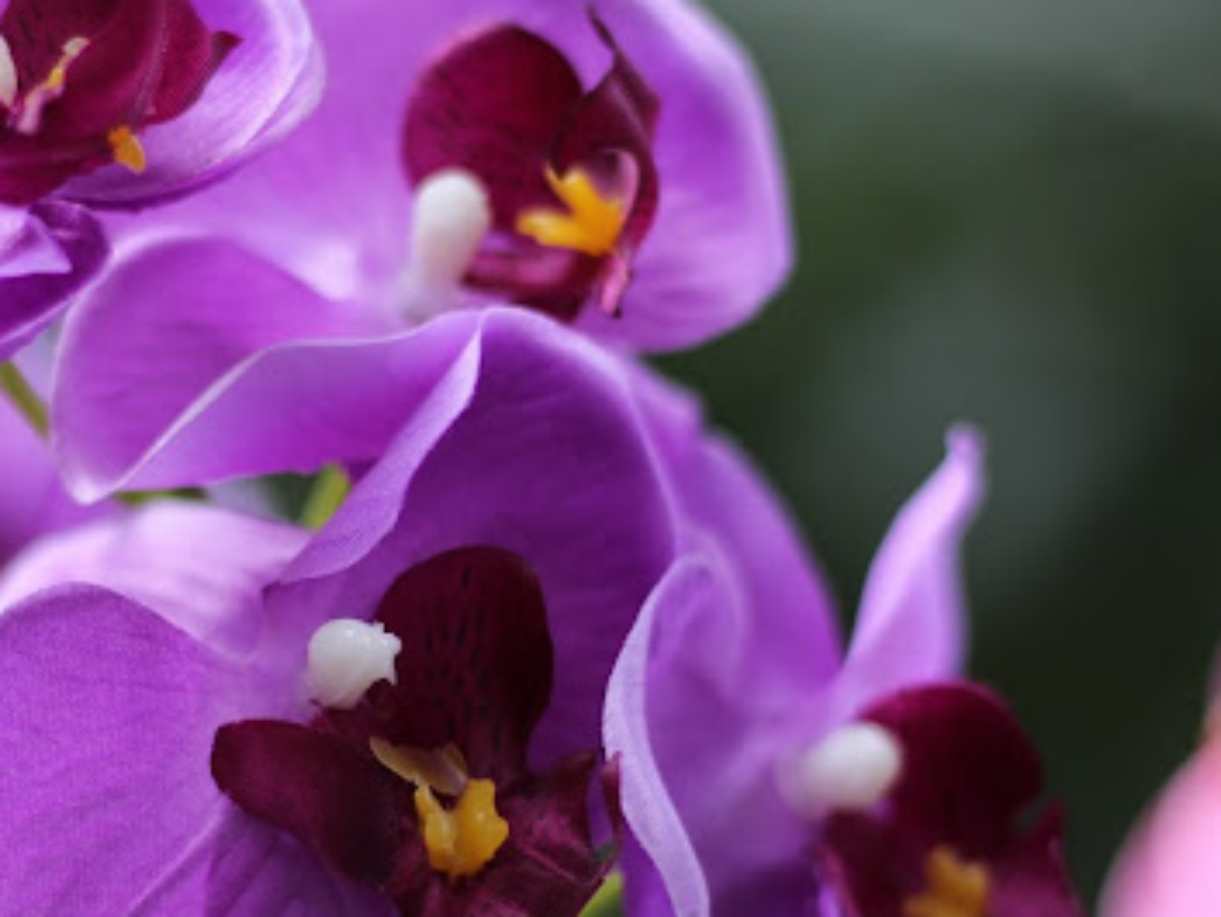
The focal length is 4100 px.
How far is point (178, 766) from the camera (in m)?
0.34
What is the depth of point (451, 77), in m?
0.37
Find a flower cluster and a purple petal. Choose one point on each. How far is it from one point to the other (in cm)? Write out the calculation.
Flower cluster: pixel (468, 579), depth ≈ 34.6 cm
Purple petal: pixel (558, 5), depth ≈ 37.8 cm
Gap in the image plane ≈ 5.4 cm
Depth gap = 37.8 - 34.6 = 3.2 cm
Total distance = √(gap in the image plane² + depth gap²) = √(5.4² + 3.2²) = 6.3 cm
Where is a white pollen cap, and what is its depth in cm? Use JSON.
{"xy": [444, 237], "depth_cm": 36.5}
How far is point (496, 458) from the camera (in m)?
0.34
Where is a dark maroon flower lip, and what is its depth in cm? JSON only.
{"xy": [437, 773], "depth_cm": 34.6}
